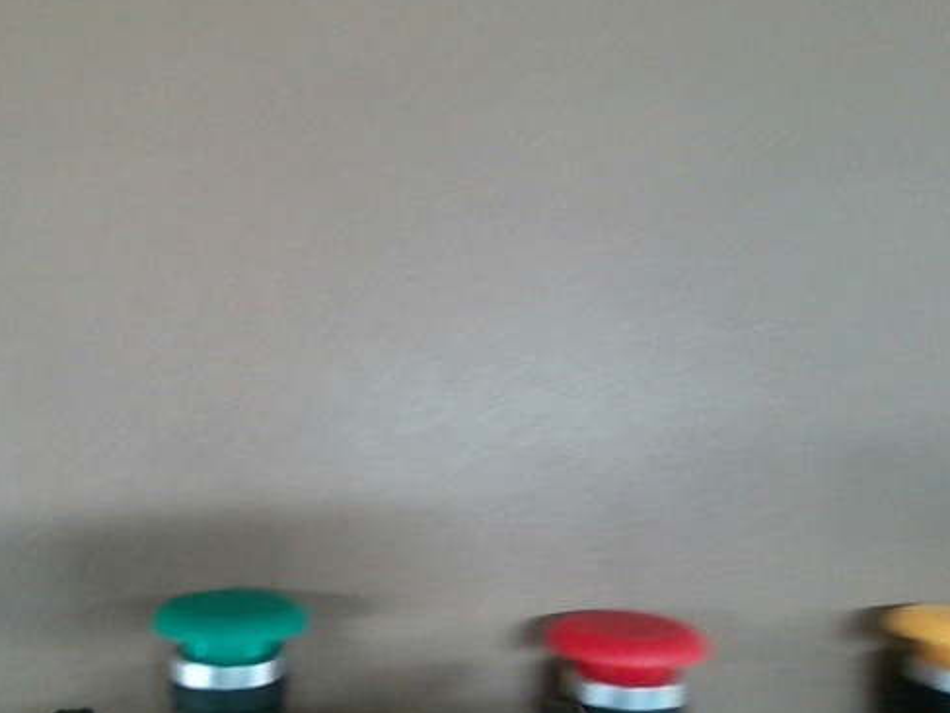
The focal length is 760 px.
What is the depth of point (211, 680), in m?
0.180
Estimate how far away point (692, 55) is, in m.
0.216
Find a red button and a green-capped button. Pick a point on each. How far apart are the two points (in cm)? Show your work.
Red button: at (621, 647), depth ≈ 18.0 cm
Green-capped button: at (228, 626), depth ≈ 18.1 cm
Difference in the image plane ≈ 9.4 cm
Depth difference = 18.1 - 18.0 = 0.1 cm
Distance = √(difference in the image plane² + depth difference²) = √(9.4² + 0.1²) = 9.4 cm
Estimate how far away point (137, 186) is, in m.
0.213
